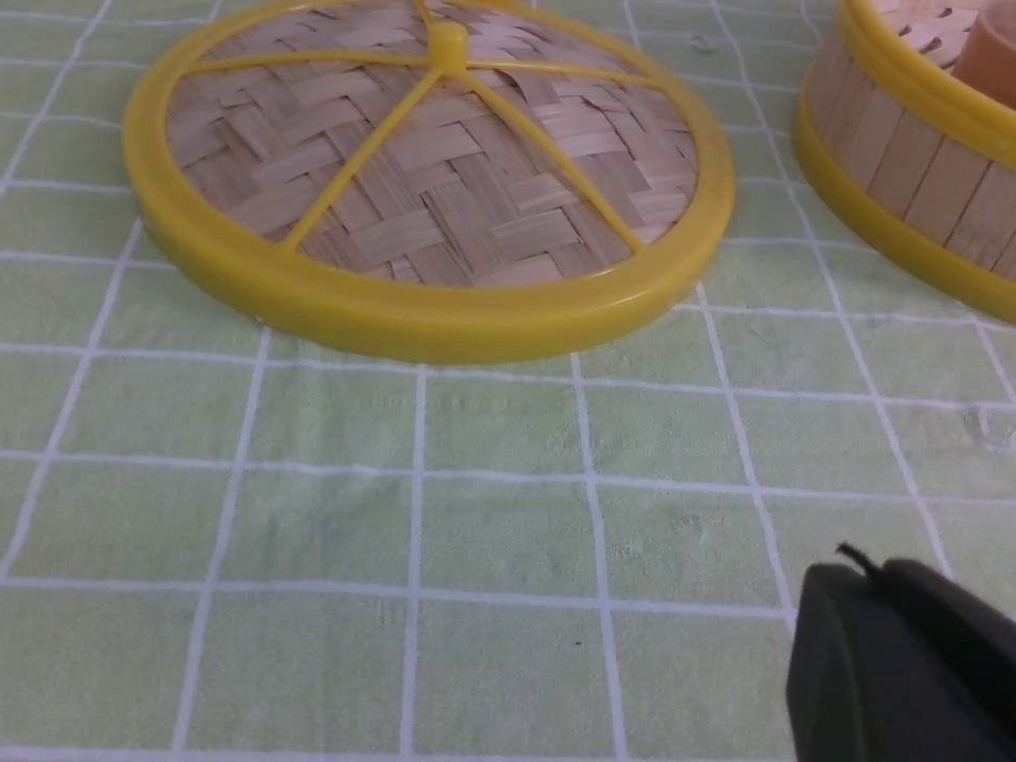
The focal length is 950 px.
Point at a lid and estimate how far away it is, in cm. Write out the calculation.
Location: (493, 178)
Edges: (167, 133), (694, 152)
Size in pixels = sqrt((694 - 167)**2 + (152 - 133)**2) = 527 px
Real size ~ 18.8 cm
Depth = focal length * real size / size in pixels = 950 * 18.8 / 527 = 33.9 cm
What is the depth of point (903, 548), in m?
0.265
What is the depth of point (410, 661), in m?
0.225
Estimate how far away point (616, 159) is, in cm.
33.7
